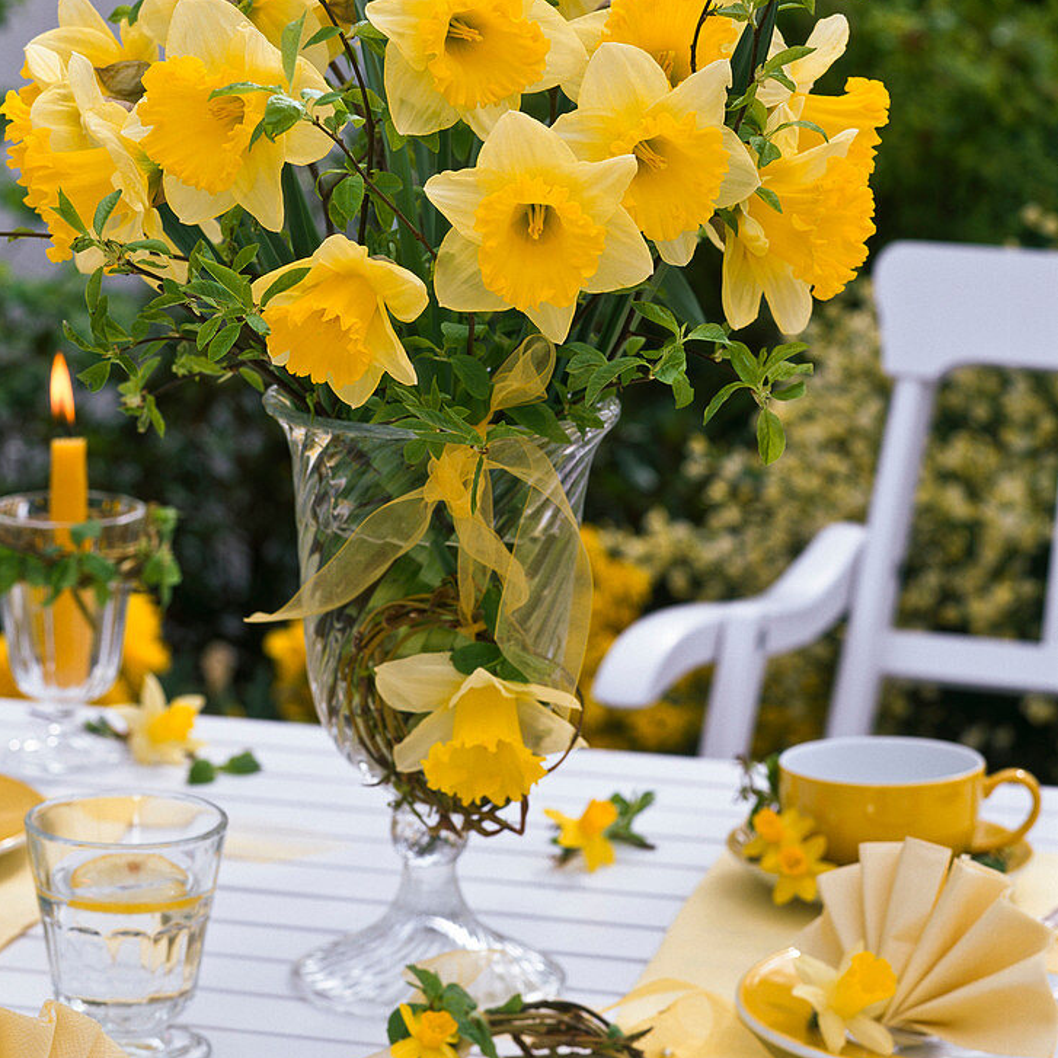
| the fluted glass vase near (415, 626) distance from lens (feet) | 4.5 |
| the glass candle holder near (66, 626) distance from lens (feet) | 5.5 |
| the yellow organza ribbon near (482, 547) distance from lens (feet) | 4.4 |
